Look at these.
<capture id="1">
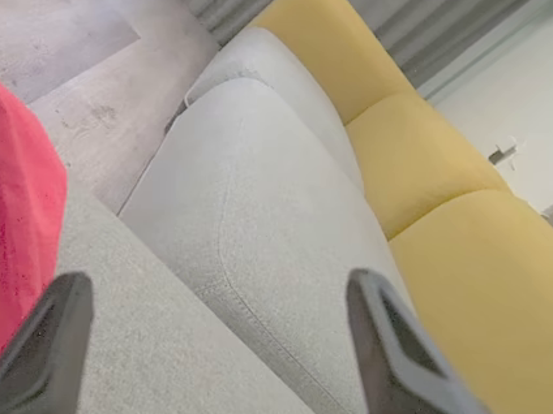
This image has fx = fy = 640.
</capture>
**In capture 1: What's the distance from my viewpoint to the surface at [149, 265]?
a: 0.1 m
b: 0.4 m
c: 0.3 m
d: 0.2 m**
b

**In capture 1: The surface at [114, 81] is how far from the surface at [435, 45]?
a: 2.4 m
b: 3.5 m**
a

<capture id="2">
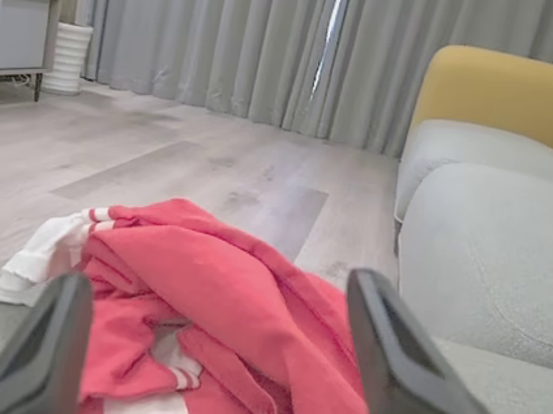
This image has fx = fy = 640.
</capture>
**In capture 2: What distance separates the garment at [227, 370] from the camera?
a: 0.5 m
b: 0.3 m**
b

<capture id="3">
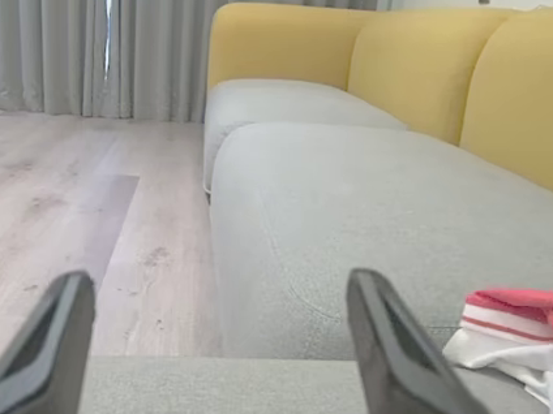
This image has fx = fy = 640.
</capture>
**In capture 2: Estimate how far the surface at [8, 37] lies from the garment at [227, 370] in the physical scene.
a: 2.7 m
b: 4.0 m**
a

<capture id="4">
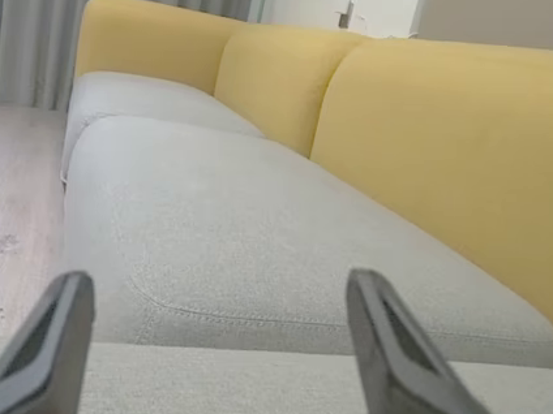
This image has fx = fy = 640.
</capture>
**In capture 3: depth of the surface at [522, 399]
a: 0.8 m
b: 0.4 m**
b

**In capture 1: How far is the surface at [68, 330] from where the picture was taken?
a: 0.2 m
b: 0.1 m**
b

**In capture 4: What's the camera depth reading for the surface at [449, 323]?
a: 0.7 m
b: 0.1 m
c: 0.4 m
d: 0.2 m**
a

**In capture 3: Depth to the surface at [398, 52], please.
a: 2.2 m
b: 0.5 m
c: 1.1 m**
a

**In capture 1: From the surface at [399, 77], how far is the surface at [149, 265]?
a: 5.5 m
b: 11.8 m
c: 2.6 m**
c

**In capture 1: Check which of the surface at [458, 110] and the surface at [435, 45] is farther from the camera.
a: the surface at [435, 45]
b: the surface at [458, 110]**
a

